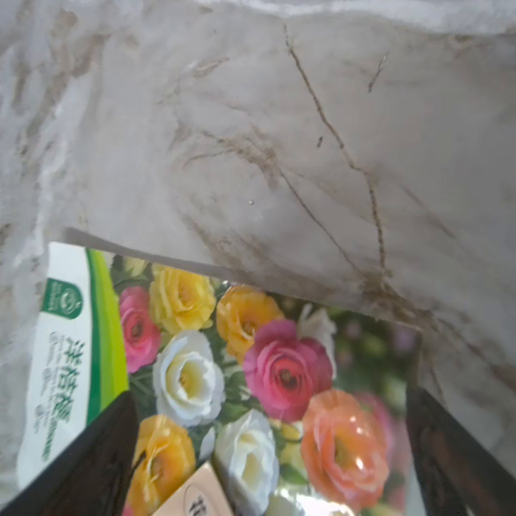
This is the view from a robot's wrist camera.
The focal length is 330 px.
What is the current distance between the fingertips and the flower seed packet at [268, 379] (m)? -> 0.031 meters
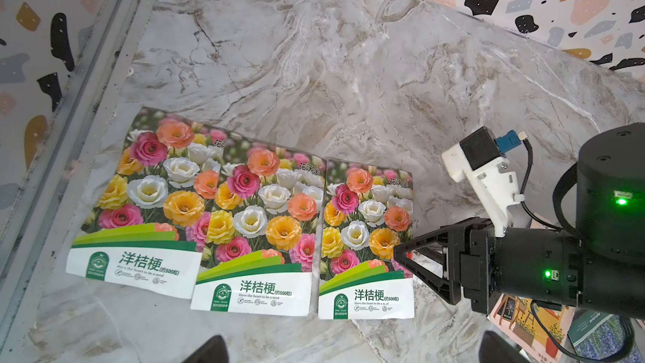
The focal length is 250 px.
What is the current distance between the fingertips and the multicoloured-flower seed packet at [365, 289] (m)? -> 0.203 meters
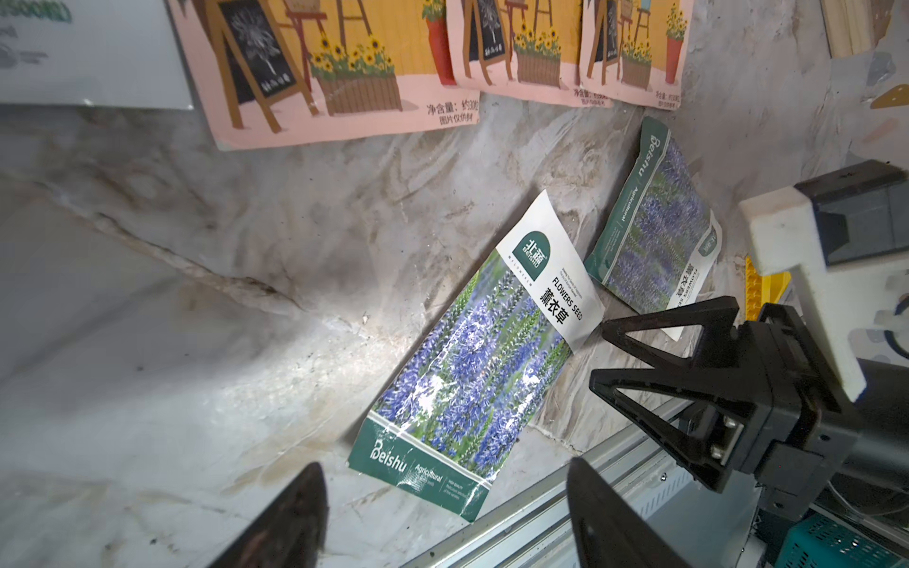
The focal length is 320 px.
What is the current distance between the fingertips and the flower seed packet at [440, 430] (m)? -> 0.095 meters
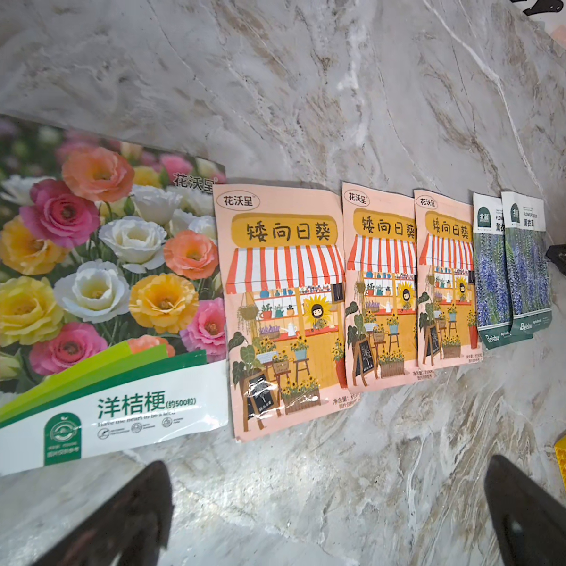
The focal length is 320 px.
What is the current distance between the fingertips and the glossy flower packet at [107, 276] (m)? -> 0.172 meters
